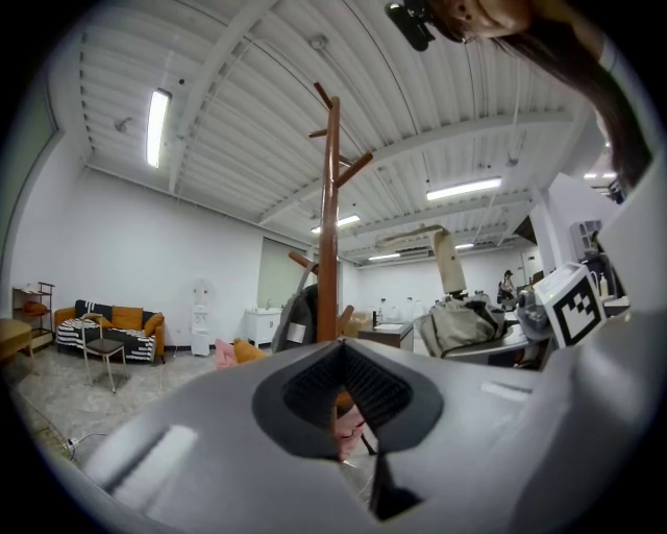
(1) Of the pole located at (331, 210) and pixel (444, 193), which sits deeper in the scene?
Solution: pixel (444, 193)
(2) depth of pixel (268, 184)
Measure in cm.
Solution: ~225.9 centimetres
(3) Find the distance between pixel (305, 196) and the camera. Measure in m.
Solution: ~2.316 metres
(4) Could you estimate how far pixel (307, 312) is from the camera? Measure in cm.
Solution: ~26.6 centimetres
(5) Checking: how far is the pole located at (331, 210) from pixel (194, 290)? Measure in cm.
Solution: ~298.4 centimetres
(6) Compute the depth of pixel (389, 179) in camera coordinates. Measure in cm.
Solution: ~214.9 centimetres
